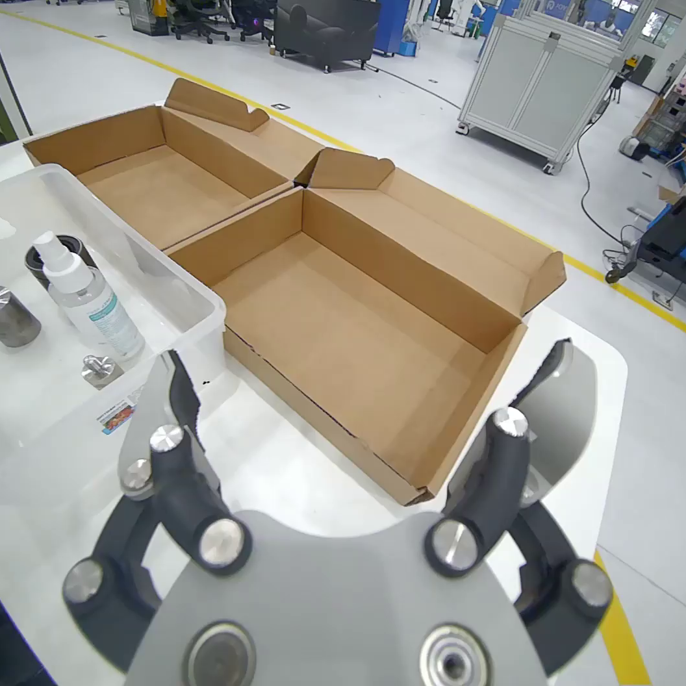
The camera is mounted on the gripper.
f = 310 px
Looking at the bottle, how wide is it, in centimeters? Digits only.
4.1

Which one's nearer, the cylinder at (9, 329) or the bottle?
bottle

